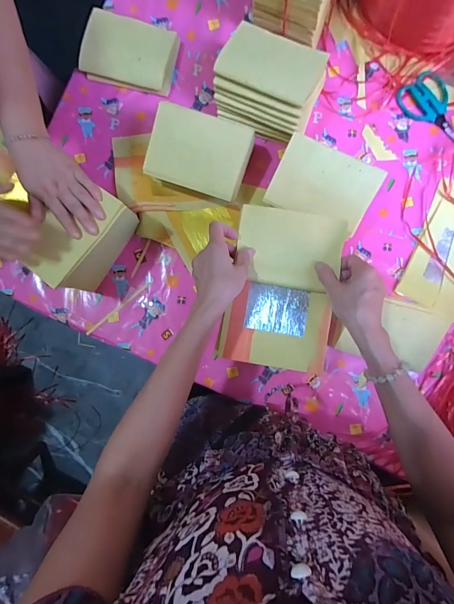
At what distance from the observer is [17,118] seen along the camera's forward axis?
0.459 m

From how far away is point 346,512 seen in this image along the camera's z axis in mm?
262

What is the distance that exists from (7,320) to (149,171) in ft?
3.885

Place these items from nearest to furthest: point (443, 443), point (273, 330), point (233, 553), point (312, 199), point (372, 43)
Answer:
point (233, 553), point (443, 443), point (273, 330), point (312, 199), point (372, 43)

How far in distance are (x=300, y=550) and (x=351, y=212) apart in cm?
47.5

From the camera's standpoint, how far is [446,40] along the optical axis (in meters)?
0.611

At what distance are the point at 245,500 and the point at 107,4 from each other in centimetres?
85.2

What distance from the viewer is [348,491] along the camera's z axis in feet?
0.985

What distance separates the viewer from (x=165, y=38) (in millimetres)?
589

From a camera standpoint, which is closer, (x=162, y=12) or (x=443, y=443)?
(x=443, y=443)

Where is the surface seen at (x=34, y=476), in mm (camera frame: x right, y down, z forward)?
(-772, 702, 1332)

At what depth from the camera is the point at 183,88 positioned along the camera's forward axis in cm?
63.6

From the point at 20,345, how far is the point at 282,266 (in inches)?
51.80

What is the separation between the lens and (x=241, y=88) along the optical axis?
0.550 meters

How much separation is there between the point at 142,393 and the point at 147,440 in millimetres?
51

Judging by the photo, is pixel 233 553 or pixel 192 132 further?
pixel 192 132

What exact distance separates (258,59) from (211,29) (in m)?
0.179

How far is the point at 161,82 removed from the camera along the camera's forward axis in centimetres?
60.6

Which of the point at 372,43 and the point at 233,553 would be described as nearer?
the point at 233,553

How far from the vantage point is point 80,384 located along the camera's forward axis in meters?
1.377

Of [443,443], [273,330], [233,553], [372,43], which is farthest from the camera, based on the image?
[372,43]

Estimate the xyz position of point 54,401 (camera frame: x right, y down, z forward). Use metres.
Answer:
(-0.703, 0.407, 1.350)

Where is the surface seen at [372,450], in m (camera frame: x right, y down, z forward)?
(0.260, 0.266, 0.591)
